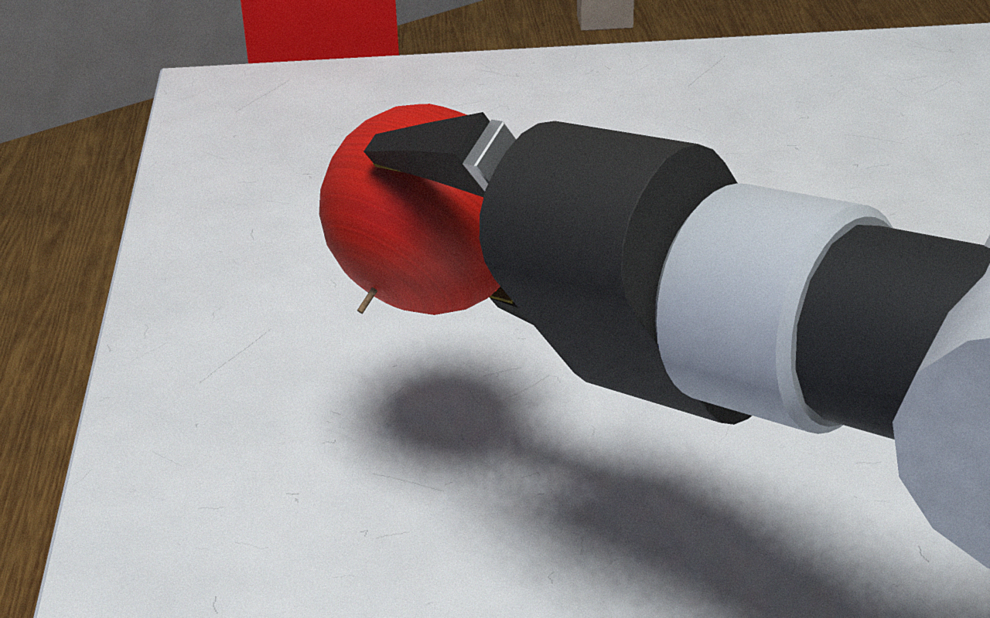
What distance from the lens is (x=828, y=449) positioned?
66.6 centimetres

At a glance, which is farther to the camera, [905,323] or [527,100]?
[527,100]

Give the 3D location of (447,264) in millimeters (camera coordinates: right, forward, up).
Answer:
(-17, 556, 16)

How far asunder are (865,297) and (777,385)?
0.120ft

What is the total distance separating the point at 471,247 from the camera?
0.56 metres

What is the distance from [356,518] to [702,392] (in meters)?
0.21

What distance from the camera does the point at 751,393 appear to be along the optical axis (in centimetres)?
45.9

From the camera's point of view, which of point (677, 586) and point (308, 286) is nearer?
point (677, 586)

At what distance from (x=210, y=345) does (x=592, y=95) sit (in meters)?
0.32

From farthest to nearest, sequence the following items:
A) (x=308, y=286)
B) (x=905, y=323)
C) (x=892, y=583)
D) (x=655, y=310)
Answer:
1. (x=308, y=286)
2. (x=892, y=583)
3. (x=655, y=310)
4. (x=905, y=323)

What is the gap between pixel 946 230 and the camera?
2.658 ft

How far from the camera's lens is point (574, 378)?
0.71 m

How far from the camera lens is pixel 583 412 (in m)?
0.69

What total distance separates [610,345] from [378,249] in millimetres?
101

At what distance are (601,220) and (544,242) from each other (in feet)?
0.08

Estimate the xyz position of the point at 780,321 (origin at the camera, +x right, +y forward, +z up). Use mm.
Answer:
(80, 441, -4)

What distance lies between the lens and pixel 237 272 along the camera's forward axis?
79.4cm

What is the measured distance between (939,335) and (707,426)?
282 millimetres

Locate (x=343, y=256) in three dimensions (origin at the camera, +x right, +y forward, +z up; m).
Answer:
(-0.055, 0.572, 0.019)

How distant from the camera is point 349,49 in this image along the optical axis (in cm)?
107.8

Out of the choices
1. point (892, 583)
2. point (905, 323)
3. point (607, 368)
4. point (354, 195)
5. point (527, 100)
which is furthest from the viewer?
point (527, 100)

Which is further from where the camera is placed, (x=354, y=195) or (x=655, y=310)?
(x=354, y=195)

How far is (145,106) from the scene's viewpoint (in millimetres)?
2955
